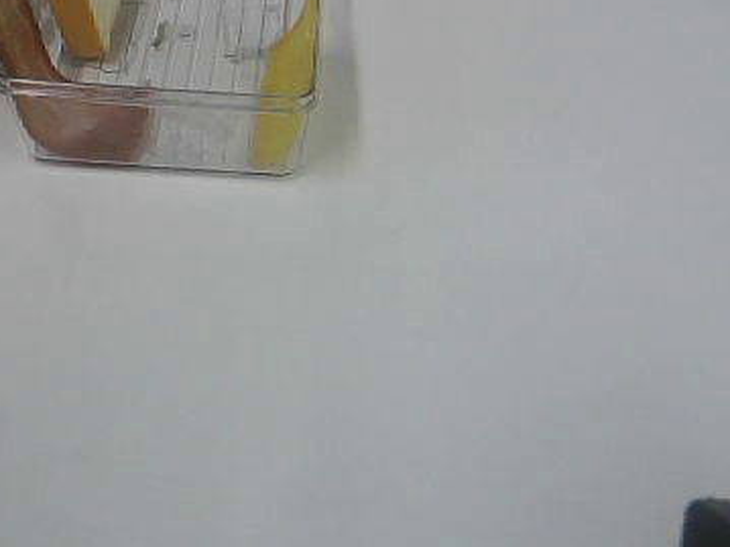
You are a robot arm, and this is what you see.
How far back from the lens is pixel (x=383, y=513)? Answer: The camera is 35.5 centimeters from pixel (x=383, y=513).
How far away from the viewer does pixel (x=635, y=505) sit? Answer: The depth is 36.8 centimeters.
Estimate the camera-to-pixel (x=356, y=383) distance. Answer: 38.8 centimeters or so.
